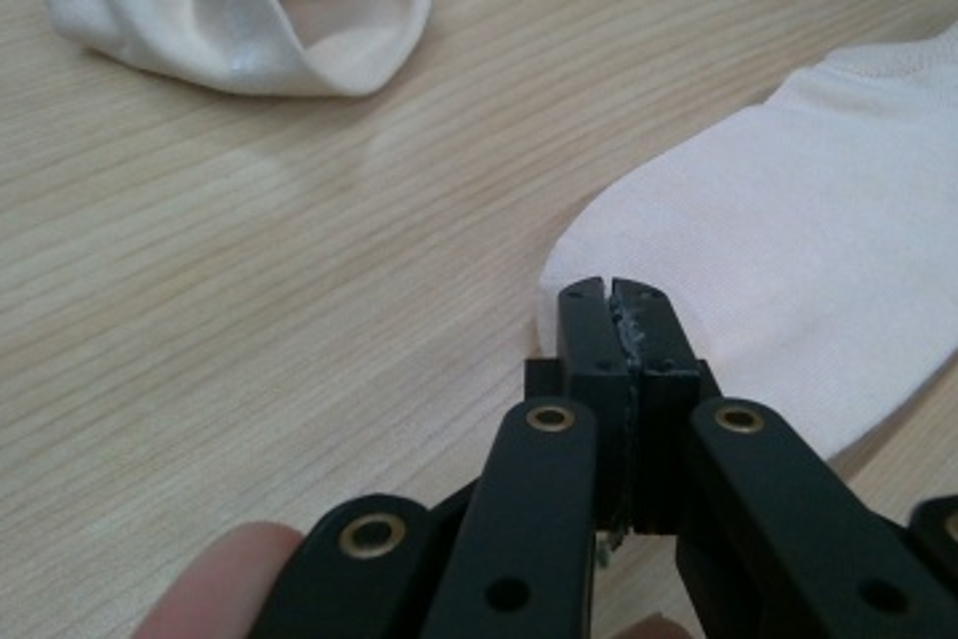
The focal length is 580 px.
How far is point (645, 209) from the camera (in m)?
0.143
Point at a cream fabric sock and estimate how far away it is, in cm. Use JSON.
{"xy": [839, 224], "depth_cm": 15.0}
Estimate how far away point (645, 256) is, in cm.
13.4
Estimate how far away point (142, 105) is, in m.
0.159
